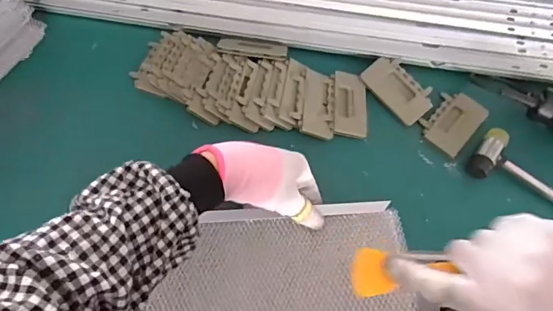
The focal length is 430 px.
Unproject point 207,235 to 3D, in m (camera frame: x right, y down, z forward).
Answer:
(-0.070, 0.080, 0.439)

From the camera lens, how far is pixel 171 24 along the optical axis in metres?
0.55

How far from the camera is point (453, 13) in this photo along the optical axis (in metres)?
0.56

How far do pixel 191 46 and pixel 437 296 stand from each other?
0.38 metres

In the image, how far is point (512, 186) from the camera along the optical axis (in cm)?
51.0

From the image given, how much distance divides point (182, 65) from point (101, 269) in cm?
29.4

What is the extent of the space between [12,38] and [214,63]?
0.25 meters

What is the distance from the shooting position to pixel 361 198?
50.4 centimetres

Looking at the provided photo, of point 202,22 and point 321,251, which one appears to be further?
point 202,22

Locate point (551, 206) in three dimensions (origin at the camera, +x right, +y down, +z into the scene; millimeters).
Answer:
(299, 55, 502)

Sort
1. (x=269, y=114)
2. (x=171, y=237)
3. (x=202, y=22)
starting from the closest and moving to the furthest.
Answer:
(x=171, y=237) → (x=269, y=114) → (x=202, y=22)

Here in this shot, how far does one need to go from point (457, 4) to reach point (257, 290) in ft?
1.41

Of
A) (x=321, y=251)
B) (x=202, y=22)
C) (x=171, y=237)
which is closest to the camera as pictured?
(x=171, y=237)

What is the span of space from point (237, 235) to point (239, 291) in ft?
0.18

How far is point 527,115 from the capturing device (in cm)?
52.9

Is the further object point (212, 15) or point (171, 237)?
point (212, 15)

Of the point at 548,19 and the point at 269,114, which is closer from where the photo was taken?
the point at 269,114

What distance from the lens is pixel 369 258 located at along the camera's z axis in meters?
0.38

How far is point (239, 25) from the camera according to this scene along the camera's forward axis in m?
0.56

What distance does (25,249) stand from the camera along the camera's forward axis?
26.1 cm

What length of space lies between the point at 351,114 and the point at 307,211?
147mm

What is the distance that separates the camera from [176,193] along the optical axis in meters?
0.32

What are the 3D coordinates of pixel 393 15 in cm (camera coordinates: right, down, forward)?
(15.1, -18.3, 56.3)
